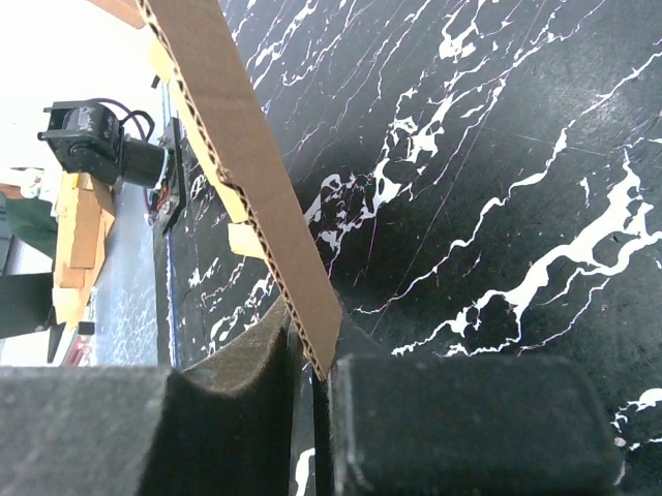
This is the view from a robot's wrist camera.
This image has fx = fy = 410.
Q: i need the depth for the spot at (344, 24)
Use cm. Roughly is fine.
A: about 30 centimeters
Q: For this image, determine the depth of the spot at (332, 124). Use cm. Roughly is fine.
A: about 29 centimeters
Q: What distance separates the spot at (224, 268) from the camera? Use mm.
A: about 381 millimeters
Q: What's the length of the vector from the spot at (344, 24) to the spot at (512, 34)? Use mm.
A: about 151 millimeters
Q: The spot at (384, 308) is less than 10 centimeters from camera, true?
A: nope
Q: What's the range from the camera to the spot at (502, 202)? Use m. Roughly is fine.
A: about 0.17 meters
